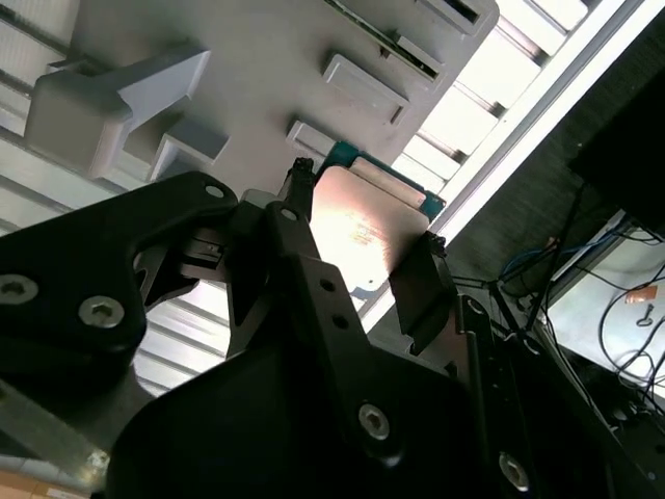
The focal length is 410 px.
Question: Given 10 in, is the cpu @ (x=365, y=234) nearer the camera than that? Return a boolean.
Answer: true

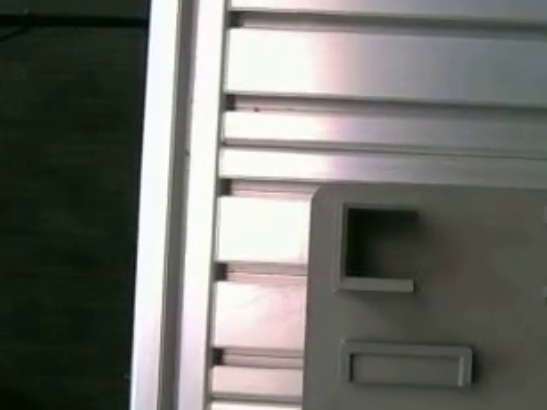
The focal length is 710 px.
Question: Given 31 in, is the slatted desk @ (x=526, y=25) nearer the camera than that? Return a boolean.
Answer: true

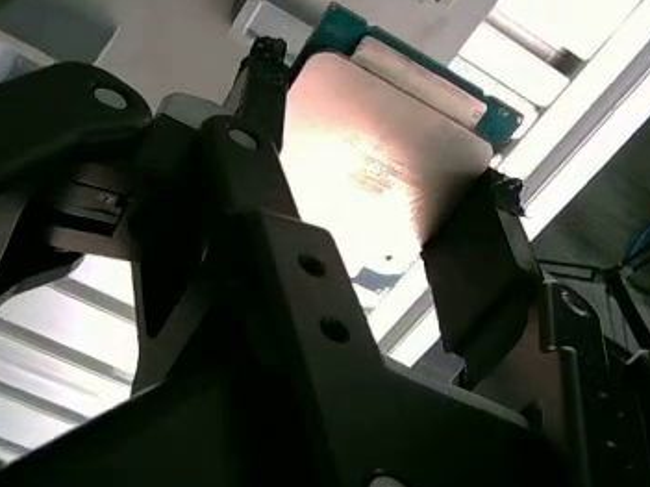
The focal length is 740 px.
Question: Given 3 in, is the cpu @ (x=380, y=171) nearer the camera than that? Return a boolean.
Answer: false

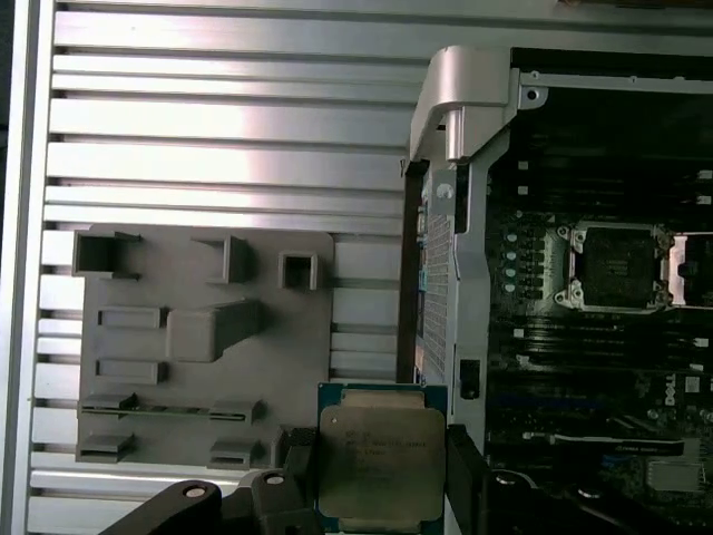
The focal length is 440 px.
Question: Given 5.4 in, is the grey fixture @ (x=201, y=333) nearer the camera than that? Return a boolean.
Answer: false

